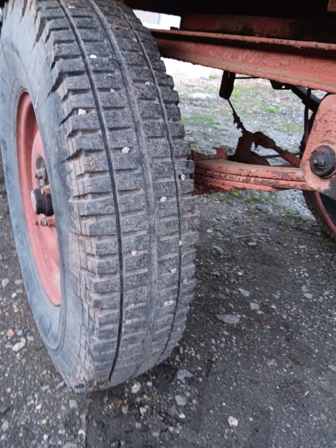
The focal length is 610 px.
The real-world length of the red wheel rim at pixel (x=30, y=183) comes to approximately 1.6 ft.
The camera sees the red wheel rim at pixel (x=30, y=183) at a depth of 4.8 ft.
